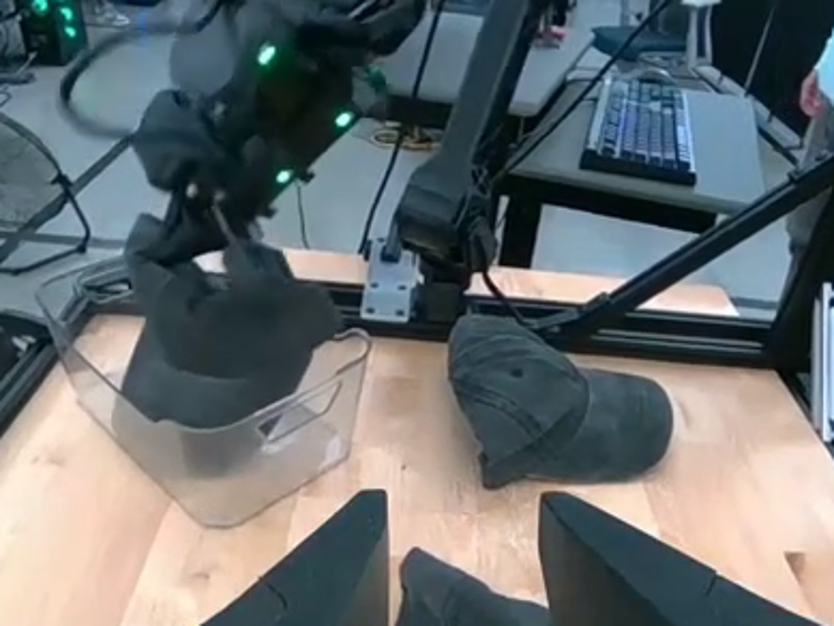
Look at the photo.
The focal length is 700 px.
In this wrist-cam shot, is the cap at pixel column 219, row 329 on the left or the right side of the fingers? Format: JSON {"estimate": "left"}
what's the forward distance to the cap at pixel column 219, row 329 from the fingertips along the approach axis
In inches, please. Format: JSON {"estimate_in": 13.5}
